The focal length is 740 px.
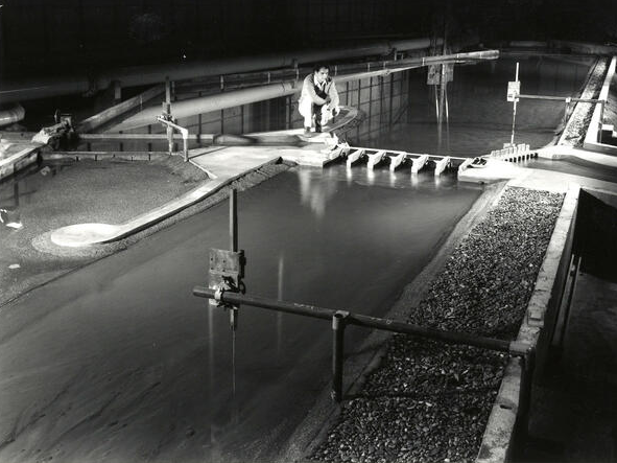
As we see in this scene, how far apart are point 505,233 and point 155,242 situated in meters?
6.04

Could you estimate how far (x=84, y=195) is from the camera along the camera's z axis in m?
14.7

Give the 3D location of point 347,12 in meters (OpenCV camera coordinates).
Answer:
(2.60, -14.77, 49.62)

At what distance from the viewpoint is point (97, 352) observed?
28.5 ft

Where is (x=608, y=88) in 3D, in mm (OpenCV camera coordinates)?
(14872, -7099, 36589)

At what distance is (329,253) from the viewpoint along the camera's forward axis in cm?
1211

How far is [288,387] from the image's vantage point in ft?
26.3

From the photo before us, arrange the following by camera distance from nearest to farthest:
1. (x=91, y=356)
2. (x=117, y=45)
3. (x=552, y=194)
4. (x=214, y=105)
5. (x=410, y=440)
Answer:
(x=410, y=440) < (x=91, y=356) < (x=552, y=194) < (x=214, y=105) < (x=117, y=45)

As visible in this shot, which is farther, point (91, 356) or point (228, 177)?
point (228, 177)

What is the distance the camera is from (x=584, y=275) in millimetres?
16436

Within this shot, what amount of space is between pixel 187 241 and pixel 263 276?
2.05 m

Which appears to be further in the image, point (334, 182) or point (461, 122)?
point (461, 122)

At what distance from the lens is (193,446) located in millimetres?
6956

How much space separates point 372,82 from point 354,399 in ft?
108

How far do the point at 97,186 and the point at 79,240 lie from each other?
361 centimetres

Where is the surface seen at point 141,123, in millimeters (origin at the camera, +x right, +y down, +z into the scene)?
(-5170, -3328, 22784)

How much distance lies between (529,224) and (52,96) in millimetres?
16697

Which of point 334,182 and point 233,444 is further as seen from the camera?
point 334,182

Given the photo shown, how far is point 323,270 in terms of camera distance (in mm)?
11352

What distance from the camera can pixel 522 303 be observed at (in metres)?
9.82

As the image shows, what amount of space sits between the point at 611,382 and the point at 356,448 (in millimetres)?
5764

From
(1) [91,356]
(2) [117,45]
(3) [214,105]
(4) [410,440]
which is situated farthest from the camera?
(2) [117,45]

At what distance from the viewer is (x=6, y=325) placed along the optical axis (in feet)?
30.7
